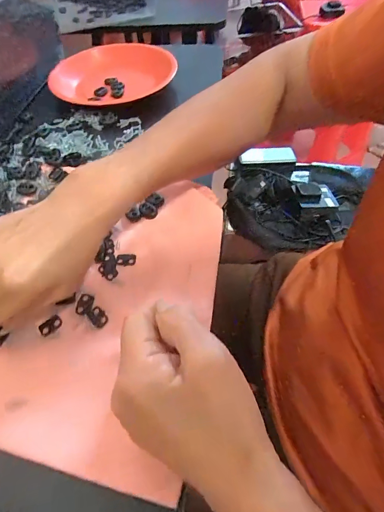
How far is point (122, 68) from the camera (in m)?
0.51
